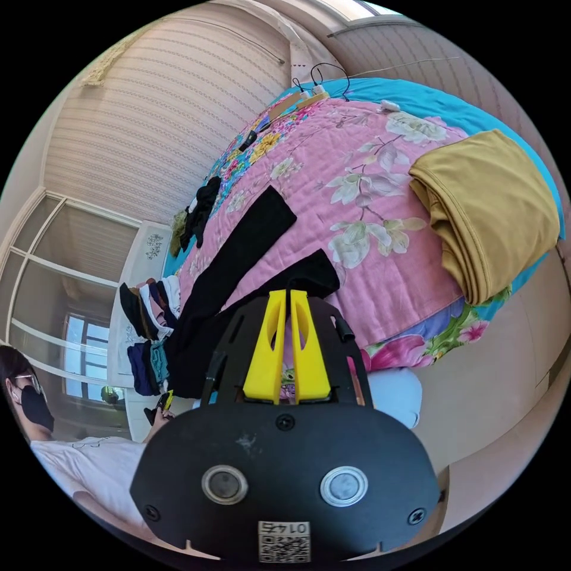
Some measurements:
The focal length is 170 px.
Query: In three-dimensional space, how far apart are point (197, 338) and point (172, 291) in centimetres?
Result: 50.3
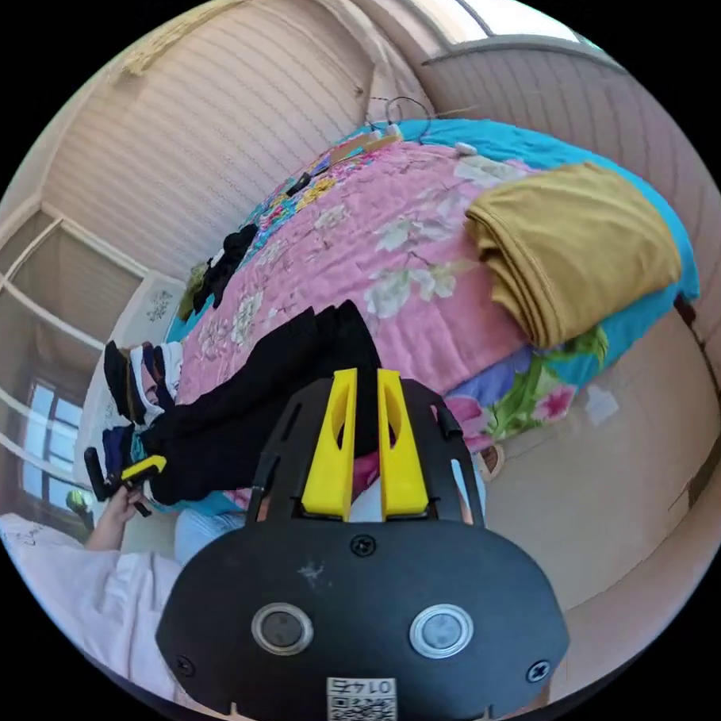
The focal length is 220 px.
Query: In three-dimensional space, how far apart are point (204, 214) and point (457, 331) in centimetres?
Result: 209.1
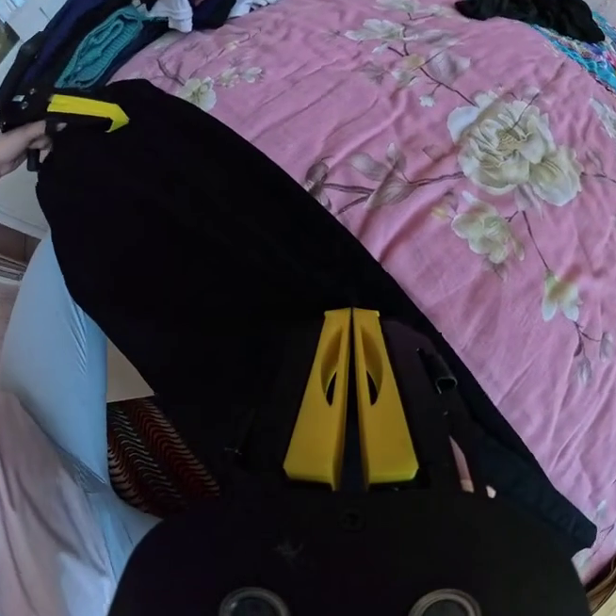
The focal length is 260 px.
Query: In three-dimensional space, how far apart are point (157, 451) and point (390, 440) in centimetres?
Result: 50.9
